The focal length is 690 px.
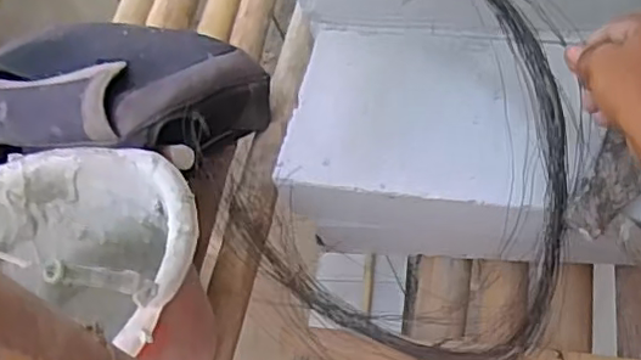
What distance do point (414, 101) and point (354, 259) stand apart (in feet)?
0.590

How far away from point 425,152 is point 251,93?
0.938 feet

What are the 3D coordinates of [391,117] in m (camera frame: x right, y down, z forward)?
(0.075, -0.065, 0.728)

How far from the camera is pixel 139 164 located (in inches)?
28.62

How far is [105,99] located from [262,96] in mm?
231

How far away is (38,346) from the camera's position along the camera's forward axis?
1.082ft

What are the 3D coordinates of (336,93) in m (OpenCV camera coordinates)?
(0.020, -0.092, 0.761)

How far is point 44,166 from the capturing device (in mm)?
772

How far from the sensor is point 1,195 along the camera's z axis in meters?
0.772

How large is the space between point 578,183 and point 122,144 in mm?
442

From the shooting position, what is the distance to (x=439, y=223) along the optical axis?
73.4cm

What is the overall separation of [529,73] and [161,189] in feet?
1.194

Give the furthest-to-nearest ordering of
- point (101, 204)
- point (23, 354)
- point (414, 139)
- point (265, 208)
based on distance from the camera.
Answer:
point (265, 208) → point (101, 204) → point (414, 139) → point (23, 354)

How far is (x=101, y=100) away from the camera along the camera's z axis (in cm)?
73.8

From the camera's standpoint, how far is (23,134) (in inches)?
30.50

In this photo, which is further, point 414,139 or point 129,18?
point 129,18

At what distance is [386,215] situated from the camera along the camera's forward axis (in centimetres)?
74.3

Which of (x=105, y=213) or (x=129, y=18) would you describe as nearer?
(x=105, y=213)

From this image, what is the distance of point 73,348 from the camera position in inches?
14.02

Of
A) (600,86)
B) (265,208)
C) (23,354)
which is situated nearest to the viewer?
(23,354)

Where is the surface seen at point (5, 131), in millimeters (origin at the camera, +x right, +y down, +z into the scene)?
(-308, -45, 779)

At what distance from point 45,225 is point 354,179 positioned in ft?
1.107

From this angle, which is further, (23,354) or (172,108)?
(172,108)
